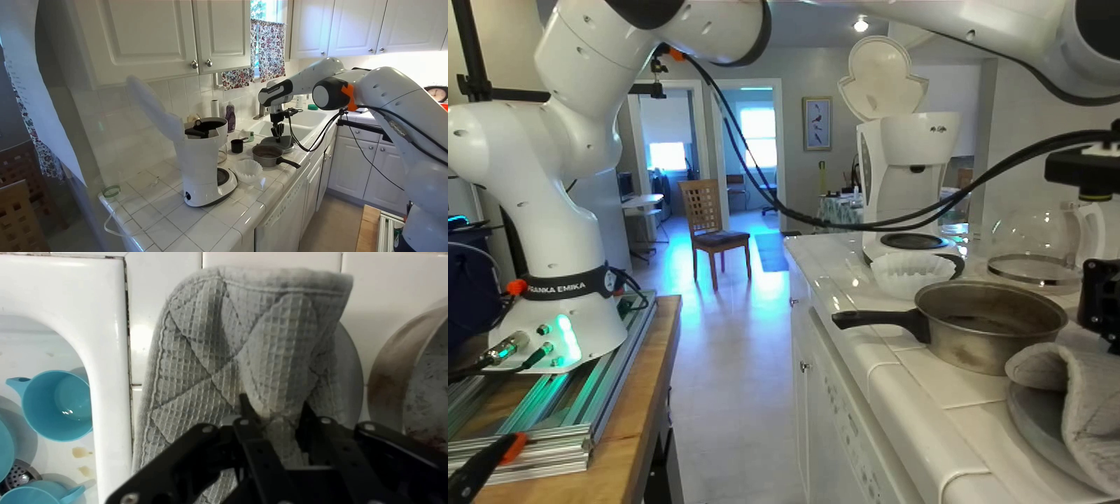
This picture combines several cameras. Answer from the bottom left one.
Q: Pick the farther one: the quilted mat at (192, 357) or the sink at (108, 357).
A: The sink lies farther out.
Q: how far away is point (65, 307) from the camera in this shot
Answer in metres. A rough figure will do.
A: I'd say 0.19 metres.
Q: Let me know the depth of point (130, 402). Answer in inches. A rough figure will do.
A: Approximately 8 inches.
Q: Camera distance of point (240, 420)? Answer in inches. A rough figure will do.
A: About 5 inches.
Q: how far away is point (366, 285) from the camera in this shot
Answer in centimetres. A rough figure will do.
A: That's 21 centimetres.
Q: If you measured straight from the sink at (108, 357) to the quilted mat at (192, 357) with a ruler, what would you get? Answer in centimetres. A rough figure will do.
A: roughly 8 centimetres
